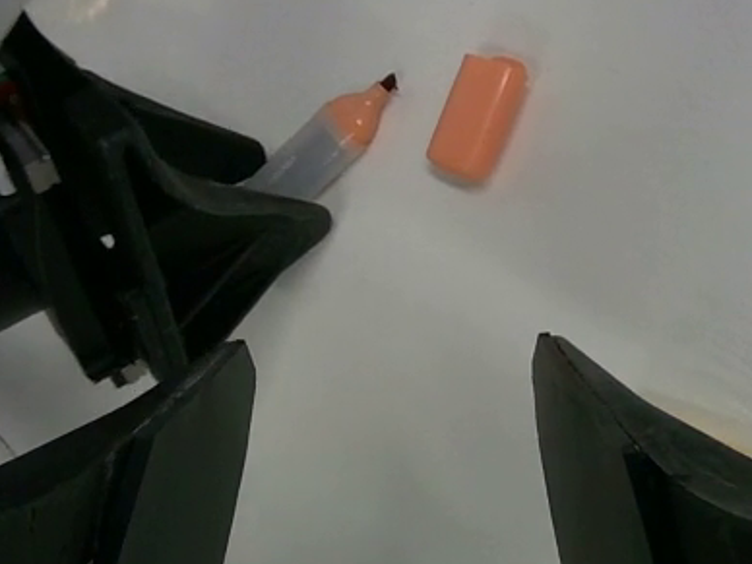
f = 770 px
line length the orange cap at (468, 144) to the orange highlighter at (340, 134) - 60 millimetres
breadth of the orange cap at (468, 144) - 24 millimetres
physical length of the orange cap at (468, 144) - 42 millimetres
